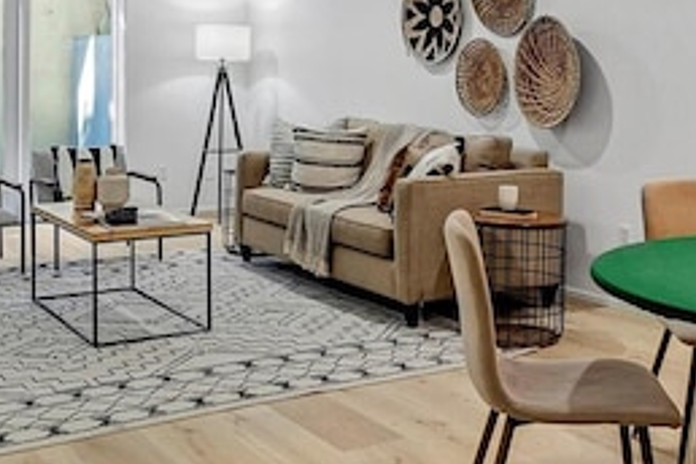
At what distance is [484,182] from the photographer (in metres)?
5.48

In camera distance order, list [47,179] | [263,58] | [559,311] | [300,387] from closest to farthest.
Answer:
[300,387] → [559,311] → [47,179] → [263,58]

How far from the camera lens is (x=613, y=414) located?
96.2 inches

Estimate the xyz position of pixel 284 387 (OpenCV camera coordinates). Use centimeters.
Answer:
(-25, 60, 428)

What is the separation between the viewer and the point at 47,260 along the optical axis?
22.4 feet

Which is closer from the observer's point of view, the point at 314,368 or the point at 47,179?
the point at 314,368

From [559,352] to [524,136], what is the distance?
5.66 ft

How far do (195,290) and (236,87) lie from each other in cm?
362

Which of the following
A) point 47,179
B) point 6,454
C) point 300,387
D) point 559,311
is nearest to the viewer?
point 6,454

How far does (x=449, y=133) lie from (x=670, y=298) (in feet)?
14.3

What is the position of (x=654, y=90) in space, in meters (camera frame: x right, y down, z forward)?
(1.50, -0.69, 5.52)

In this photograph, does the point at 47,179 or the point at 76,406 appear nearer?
the point at 76,406

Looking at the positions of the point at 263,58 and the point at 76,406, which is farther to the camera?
the point at 263,58

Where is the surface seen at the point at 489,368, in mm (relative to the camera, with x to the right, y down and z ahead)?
(316, 305, 2465)

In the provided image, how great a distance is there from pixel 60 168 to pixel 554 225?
114 inches

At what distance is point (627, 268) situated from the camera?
104 inches

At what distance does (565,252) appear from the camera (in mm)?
5993

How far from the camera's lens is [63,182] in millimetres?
6387

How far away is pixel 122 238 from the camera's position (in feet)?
16.5

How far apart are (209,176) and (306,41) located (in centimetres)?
149

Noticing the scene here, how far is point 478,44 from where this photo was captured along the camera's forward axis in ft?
21.4

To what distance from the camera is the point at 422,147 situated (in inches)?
251

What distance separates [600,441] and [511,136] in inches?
116
